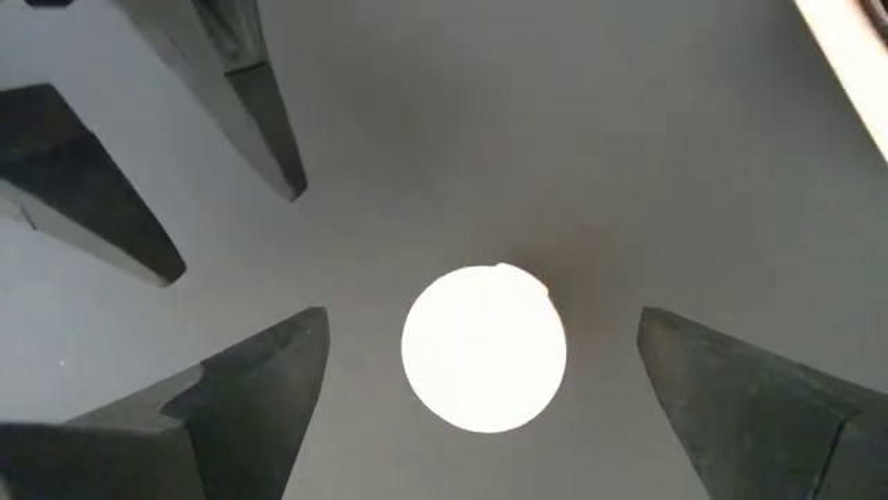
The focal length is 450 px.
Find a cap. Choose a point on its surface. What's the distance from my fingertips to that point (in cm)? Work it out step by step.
Where the fingertips would meet: pixel (489, 333), depth: about 11.0 cm
Cap: pixel (483, 346), depth: about 12.4 cm
Ahead = object depth - fingertip depth = 12.4 - 11.0 = 1.4 cm
Right of the fingertips: about 0.0 cm
Down from the fingertips: about 0.6 cm
Total distance = sqrt(ahead^2 + right^2 + down^2) = sqrt(1.4^2 + 0.0^2 + 0.6^2) = 1.5 cm
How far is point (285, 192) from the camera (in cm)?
12.4
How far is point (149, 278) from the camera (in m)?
0.138
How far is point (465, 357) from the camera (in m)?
0.126
